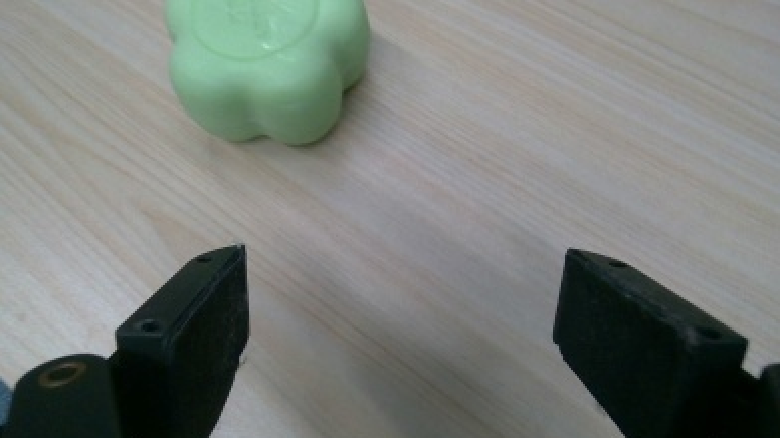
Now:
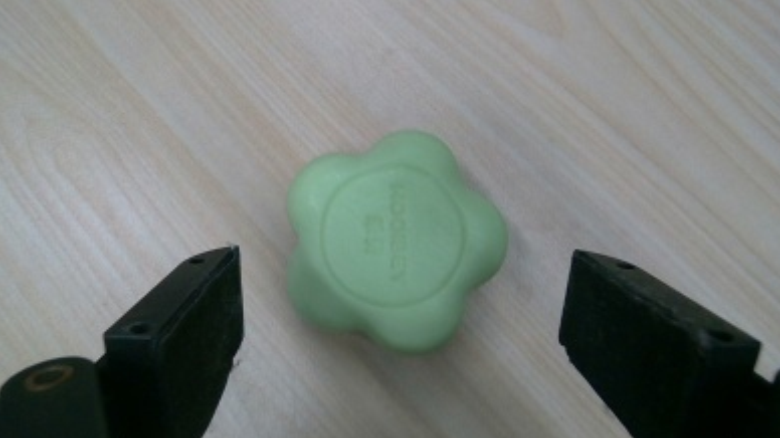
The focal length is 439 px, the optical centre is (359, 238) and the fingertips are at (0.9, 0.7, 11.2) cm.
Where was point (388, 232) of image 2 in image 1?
[250, 5]
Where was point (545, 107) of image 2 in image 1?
out of view
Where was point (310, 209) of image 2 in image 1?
[179, 7]
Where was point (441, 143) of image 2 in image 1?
out of view
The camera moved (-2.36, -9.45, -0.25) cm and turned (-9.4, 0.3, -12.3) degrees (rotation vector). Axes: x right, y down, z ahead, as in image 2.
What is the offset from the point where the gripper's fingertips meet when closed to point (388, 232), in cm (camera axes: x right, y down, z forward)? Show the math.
Same point in image 1: (250, 5)
Lens distortion: small
Without the rotation = (250, 5) rotated by (9.4, -0.3, 12.3) degrees = (301, -118)
Shift in y = -118 - 232 = -350 px
Pixels from centre = -118 - 238 = -356 px
Depth = (focal length · move down - pixels from centre · move ahead) / shift = (439 · (-9.45) - (-356) · (-0.25)) / (-350) = (-4148.55 - 89) / (-350) = -4237.55 / (-350) = 12.1 cm
Right of the camera = (x - centre x) · depth / focal length = (388 - 359) · 12.1 / 439 = 0.8 cm
Down from the camera = (y - centre y) · depth / focal length = (232 - 238) · 12.1 / 439 = -0.2 cm
Offset = (right, down, depth) - fingertips = (0.8, -0.2, 12.1) - (0.9, 0.7, 11.2) = (-0.1, -0.9, 0.9) cm
Between the fingers? maybe
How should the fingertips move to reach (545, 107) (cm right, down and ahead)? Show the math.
Same point in image 1: out of view, so can't triangulate
Estimated depth ≈ 16.0 cm
Right of the camera = (x - centre x) · depth / focal length = (545 - 359) · 16.0 / 439 = 6.8 cm
Down from the camera = (y - centre y) · depth / focal length = (107 - 238) · 16.0 / 439 = -4.8 cm
Offset = (right, down, depth) - fingertips = (6.8, -4.8, 16.0) - (0.9, 0.7, 11.2) = (5.9, -5.5, 4.8) cm
Between the fingers? no
